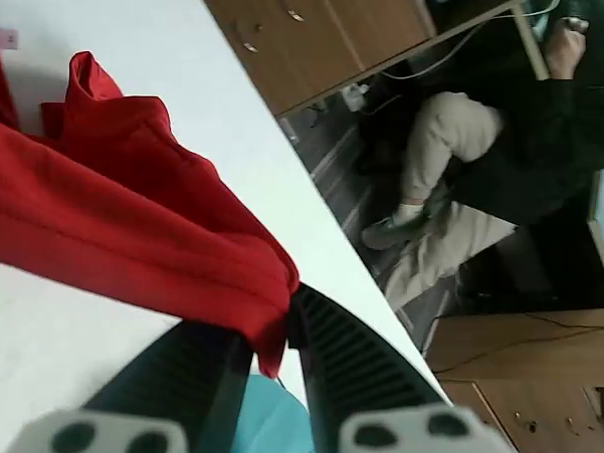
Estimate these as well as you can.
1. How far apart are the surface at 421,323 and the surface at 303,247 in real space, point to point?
About 1429 mm.
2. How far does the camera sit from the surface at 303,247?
Approximately 474 mm.
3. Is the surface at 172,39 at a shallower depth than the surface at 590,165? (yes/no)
yes
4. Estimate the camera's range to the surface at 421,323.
Estimated at 1776 mm.
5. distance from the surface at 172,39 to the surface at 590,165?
Roughly 1294 mm.
